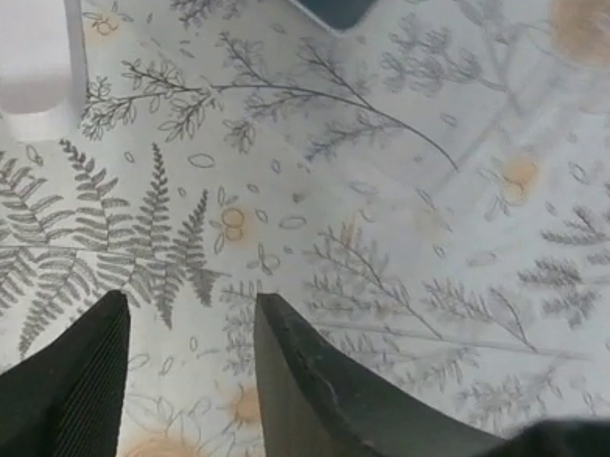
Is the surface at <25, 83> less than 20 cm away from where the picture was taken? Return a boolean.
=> False
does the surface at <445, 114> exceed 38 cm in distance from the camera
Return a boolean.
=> False
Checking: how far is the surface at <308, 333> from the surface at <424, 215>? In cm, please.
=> 17.8 cm.
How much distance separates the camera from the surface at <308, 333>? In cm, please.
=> 11.8 cm.
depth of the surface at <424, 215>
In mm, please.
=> 288 mm.
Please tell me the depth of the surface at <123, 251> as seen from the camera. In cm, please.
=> 27.6 cm.
